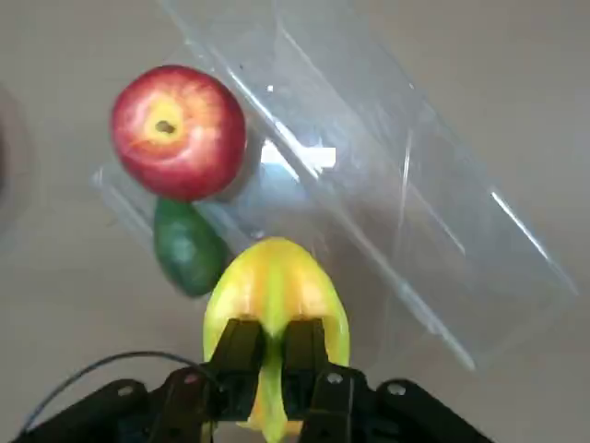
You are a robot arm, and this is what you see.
Is the apple narrow enough relative to a 16 cm gripper opening? (yes/no) Yes.
To be at the apple, must the green fruit at 191,253 go farther from the camera or closer to it? Closer.
Image-space vertical direction needed to move the apple onto the green fruit at 191,253: up or down? Down.
